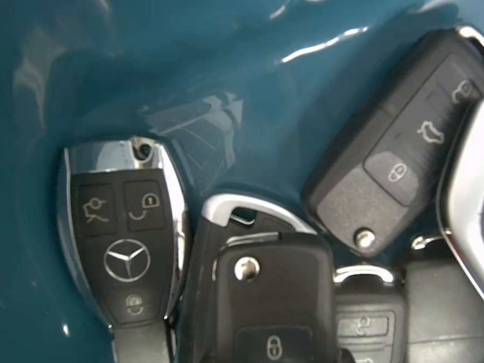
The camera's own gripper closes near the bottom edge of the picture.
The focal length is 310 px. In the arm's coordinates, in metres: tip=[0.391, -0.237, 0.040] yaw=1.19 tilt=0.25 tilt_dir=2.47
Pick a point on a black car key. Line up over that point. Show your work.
Black car key: pixel (122, 216)
Going straight down, the gripper lands at: (268, 360)
Offset right in the image ≈ -0.041 m
Offset up in the image ≈ 0.043 m
Image right, in the arm's axes = (cos(yaw), sin(yaw)) = (cos(1.19), sin(1.19)) = (0.372, 0.928)
Image up, in the arm's axes = (-sin(yaw), cos(yaw)) = (-0.928, 0.372)
Move = offset right × image right + offset up × image up = -0.041 × (0.372, 0.928) + 0.043 × (-0.928, 0.372) = (-0.055, -0.022) m
New position = tip + move = (0.391, -0.237) + (-0.055, -0.022) = (0.336, -0.259) m
Distance to move = √((-0.055)² + (-0.022)²) = 0.059 m
Already lined up (within 0.02 m)? 0.059 ≥ 0.02, so no
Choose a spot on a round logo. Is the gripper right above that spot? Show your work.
Round logo: pixel (125, 258)
Going straight down, the gripper lands at: (268, 360)
Offset right in the image ≈ -0.040 m
Offset up in the image ≈ 0.031 m
Image right, in the arm's axes = (cos(yaw), sin(yaw)) = (cos(1.19), sin(1.19)) = (0.372, 0.928)
Image up, in the arm's axes = (-sin(yaw), cos(yaw)) = (-0.928, 0.372)
Move = offset right × image right + offset up × image up = -0.040 × (0.372, 0.928) + 0.031 × (-0.928, 0.372) = (-0.044, -0.026) m
New position = tip + move = (0.391, -0.237) + (-0.044, -0.026) = (0.347, -0.263) m
Distance to move = √((-0.044)² + (-0.026)²) = 0.051 m
Lined up (within 0.02 m)? 0.051 ≥ 0.02, so no
